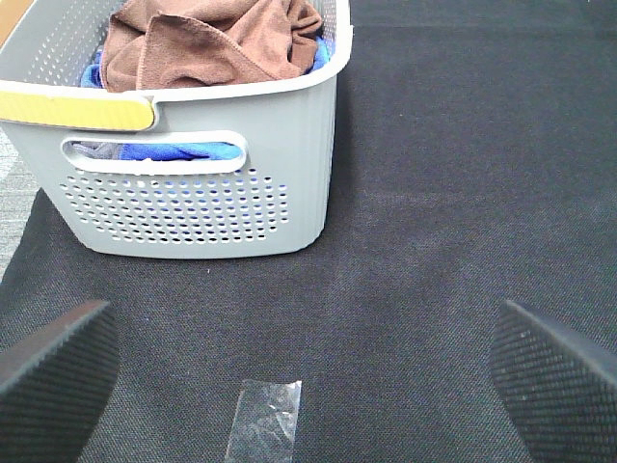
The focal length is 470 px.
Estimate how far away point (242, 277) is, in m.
0.415
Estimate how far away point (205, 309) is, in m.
0.397
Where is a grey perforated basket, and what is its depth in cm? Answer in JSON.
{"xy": [194, 202], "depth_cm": 35.7}
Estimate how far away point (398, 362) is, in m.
0.365
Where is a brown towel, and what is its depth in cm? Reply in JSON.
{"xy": [207, 41], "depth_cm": 44.8}
